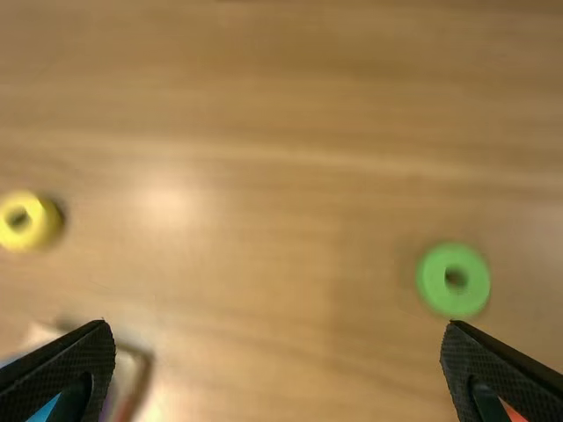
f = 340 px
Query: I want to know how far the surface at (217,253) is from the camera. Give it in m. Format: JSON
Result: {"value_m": 0.279}
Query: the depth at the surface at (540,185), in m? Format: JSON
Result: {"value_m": 0.286}
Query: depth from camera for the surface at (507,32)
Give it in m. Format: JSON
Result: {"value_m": 0.336}
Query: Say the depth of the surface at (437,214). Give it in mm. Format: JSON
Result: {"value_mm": 282}
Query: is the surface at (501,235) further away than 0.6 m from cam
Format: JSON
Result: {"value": false}
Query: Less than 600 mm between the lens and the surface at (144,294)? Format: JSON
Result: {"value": true}
